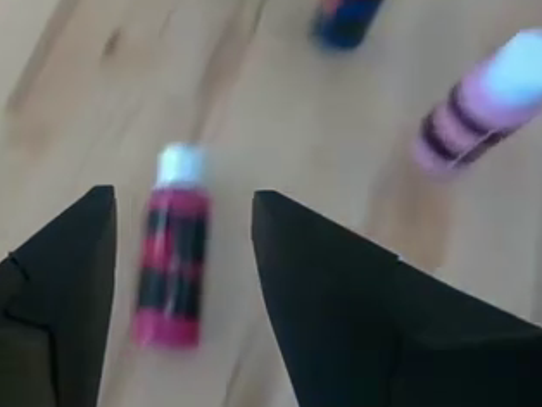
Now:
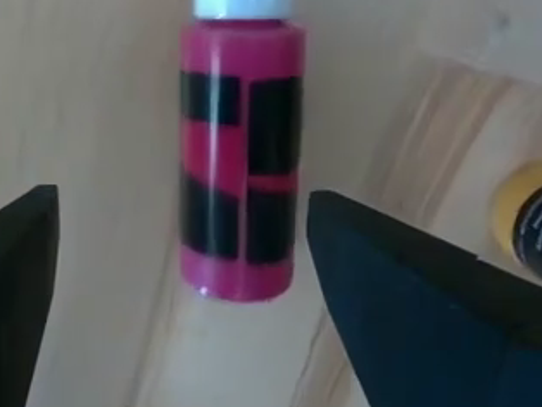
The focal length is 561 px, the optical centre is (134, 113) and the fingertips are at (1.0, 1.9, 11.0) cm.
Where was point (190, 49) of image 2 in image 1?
[153, 199]
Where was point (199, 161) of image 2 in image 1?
[151, 255]
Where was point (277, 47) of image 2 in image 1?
[195, 200]
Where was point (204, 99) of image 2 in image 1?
[157, 223]
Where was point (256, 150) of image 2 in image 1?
[182, 250]
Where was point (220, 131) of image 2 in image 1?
[164, 238]
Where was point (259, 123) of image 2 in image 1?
[184, 236]
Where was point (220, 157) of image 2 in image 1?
[163, 252]
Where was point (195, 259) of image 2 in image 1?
[143, 319]
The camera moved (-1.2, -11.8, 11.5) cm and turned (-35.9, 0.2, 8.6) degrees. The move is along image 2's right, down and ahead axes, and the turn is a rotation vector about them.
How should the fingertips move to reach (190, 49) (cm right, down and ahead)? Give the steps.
Same point in image 1: (153, 199)
Lens distortion: small
Without the rotation = (153, 199) rotated by (35.9, -0.2, -8.6) degrees = (138, -178)
Parallax in y = -178 − 49 = -227 px
Pixels from centre = -178 − 113 = -291 px
Depth = (focal length × move down − pixels from centre × move ahead) ÷ parallax = (561 × (-11.8) − (-291) × 11.5) ÷ (-227) = (-6619.8 − (-3346.5)) ÷ (-227) = -3273.3 ÷ (-227) = 14.4 cm
Right of the camera = (x − centre x) × depth ÷ focal length = (190 − 134) × 14.4 ÷ 561 = 1.4 cm
Down from the camera = (y − centre y) × depth ÷ focal length = (49 − 113) × 14.4 ÷ 561 = -1.6 cm
Offset = (right, down, depth) − fingertips = (1.4, -1.6, 14.4) − (1.0, 1.9, 11.0) = (0.4, -3.5, 3.4) cm
Between the fingers? no
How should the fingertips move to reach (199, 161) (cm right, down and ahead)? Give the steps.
Same point in image 1: (151, 255)
Lens distortion: small
Without the rotation = (151, 255) rotated by (35.9, -0.2, -8.6) degrees = (144, -113)
Parallax in y = -113 − 161 = -274 px
Pixels from centre = -113 − 113 = -226 px
Depth = (focal length × move down − pixels from centre × move ahead) ÷ parallax = (561 × (-11.8) − (-226) × 11.5) ÷ (-274) = (-6619.8 − (-2599)) ÷ (-274) = -4020.8 ÷ (-274) = 14.7 cm
Right of the camera = (x − centre x) × depth ÷ focal length = (199 − 134) × 14.7 ÷ 561 = 1.7 cm
Down from the camera = (y − centre y) × depth ÷ focal length = (161 − 113) × 14.7 ÷ 561 = 1.3 cm
Offset = (right, down, depth) − fingertips = (1.7, 1.3, 14.7) − (1.0, 1.9, 11.0) = (0.7, -0.6, 3.7) cm
Between the fingers? no
